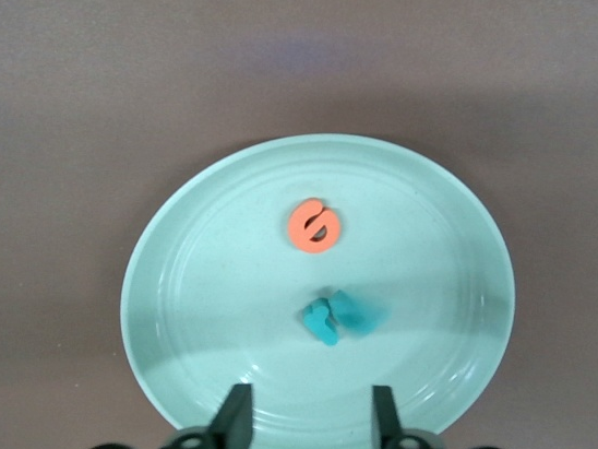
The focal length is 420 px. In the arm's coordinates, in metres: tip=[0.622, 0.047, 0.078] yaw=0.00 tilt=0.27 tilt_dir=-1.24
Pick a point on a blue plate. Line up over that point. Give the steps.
Blue plate: pixel (219, 285)
Where the gripper would land: (309, 318)
Gap right in the picture ~ -0.046 m
Gap up in the picture ~ 0.020 m
Picture right, in the arm's axes = (cos(yaw), sin(yaw)) = (cos(0.00), sin(0.00)) = (1.000, 0.000)
Picture up, in the arm's axes = (-sin(yaw), cos(yaw)) = (0.000, 1.000)
Move = gap right * picture right + gap up * picture up = -0.046 * (1.000, 0.000) + 0.020 * (0.000, 1.000) = (-0.046, 0.020) m
Target = tip + move = (0.622, 0.047) + (-0.046, 0.020) = (0.576, 0.067) m
Length of the move = sqrt((-0.046)**2 + 0.020**2) = 0.050 m
Lined up before the move (within 0.02 m)? 0.050 >= 0.02, so no
